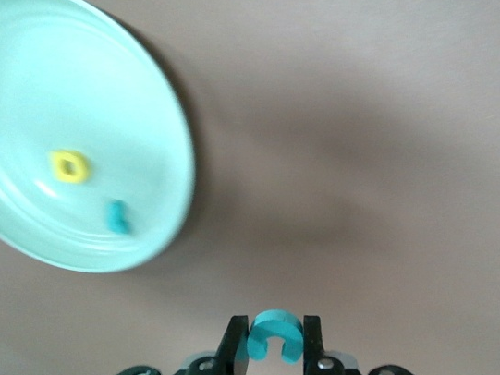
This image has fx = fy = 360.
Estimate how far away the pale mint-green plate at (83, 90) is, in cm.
25.2
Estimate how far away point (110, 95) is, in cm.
24.4
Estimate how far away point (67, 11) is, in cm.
21.7
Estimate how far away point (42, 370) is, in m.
0.376
